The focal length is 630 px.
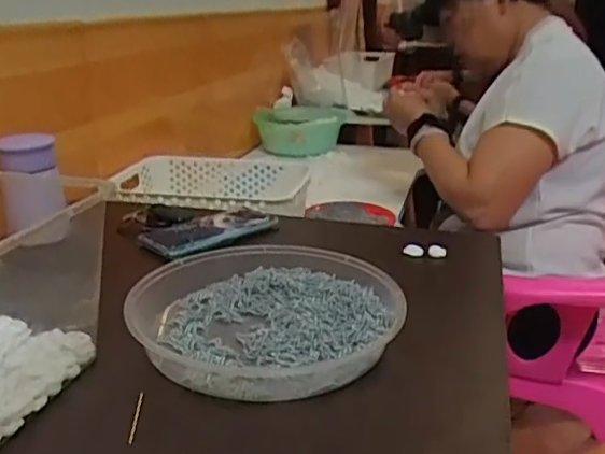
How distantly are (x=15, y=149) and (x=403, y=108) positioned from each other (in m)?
0.80

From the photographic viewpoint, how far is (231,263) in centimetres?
64.9

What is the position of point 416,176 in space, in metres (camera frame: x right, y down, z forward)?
(0.257, -0.113, 1.426)

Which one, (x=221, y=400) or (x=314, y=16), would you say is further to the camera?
(x=314, y=16)

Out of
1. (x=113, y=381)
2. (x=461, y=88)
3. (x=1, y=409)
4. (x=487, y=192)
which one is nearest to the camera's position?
(x=1, y=409)

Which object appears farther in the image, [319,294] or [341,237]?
[341,237]

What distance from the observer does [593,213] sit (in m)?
1.06

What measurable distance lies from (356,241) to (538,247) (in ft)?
1.49

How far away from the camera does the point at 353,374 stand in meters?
0.48

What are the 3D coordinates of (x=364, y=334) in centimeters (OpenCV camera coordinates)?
(5.2, 9.0, 52.7)

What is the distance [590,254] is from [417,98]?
0.44 m

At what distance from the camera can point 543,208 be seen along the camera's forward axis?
40.86 inches

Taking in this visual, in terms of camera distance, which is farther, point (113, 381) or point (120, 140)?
point (120, 140)

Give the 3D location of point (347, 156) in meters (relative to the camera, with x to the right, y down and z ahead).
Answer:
(0.111, -0.175, 1.563)

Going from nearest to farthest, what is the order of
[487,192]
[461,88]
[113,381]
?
[113,381], [487,192], [461,88]

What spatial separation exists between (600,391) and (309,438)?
848 mm

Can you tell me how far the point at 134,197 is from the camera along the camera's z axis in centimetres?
93.6

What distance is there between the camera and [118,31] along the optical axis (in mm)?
1361

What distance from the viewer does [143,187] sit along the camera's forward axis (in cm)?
113.1

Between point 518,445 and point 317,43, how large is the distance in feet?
6.39

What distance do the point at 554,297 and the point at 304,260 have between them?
1.552ft

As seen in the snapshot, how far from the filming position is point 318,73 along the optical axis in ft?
6.97

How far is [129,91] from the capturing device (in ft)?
5.01
